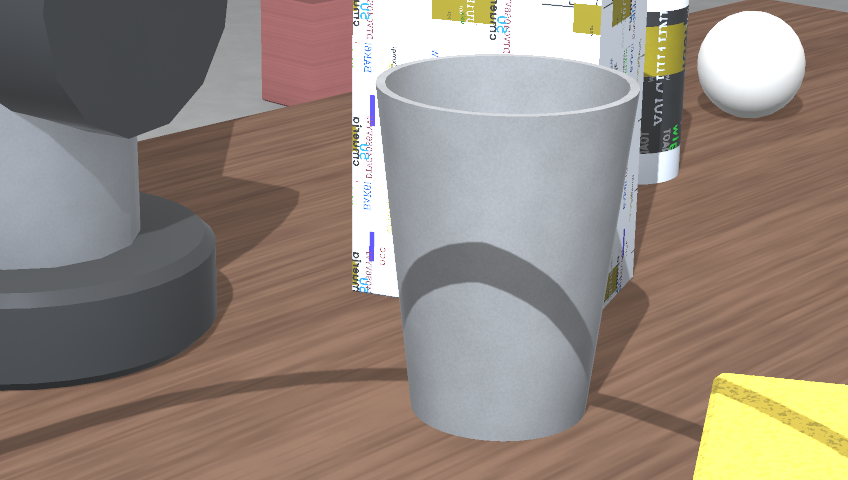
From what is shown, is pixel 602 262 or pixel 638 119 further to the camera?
pixel 638 119

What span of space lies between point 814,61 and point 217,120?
2.309 meters

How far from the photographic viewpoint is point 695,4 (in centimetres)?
443.9

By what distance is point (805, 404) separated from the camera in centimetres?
53.6

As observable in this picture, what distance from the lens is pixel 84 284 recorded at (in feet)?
2.012

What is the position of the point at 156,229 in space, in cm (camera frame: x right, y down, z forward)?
(-9.9, -0.4, 67.0)

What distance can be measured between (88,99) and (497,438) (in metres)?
0.172

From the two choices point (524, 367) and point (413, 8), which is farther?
point (413, 8)

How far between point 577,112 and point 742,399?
3.86 inches

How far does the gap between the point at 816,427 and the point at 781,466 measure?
0.098 ft

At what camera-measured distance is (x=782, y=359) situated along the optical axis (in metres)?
0.651

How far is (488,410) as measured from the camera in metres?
0.578

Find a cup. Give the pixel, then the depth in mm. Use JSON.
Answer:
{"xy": [503, 232], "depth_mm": 551}

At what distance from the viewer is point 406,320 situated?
588 millimetres

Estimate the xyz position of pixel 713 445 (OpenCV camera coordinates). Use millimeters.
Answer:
(81, 57, 508)

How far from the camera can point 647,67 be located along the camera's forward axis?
32.97 inches

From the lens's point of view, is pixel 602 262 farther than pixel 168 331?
No

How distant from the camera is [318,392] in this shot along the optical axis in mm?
617
